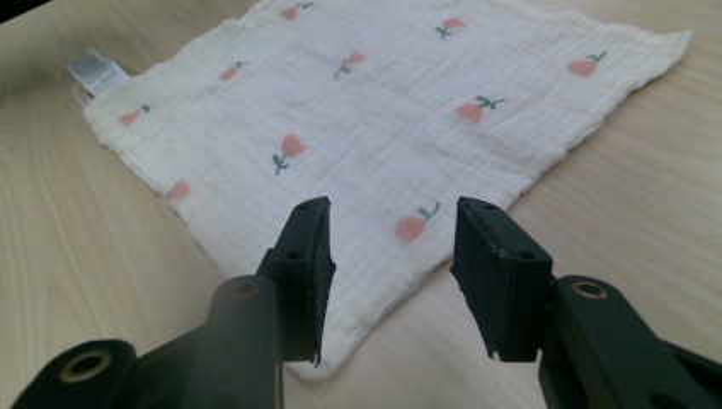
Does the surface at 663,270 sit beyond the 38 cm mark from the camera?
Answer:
no
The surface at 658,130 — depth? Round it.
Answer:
19 cm
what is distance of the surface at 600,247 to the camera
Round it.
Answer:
16 cm
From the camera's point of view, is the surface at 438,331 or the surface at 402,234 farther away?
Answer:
the surface at 402,234
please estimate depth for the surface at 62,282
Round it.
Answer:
20 cm
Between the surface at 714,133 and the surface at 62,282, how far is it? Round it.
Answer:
35 cm
